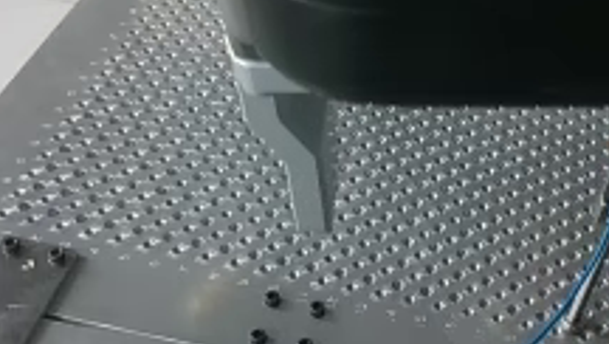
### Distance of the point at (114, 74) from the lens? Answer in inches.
28.5in

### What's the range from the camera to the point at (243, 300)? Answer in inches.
22.3in

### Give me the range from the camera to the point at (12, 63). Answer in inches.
72.0in

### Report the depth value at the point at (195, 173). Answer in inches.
25.5in

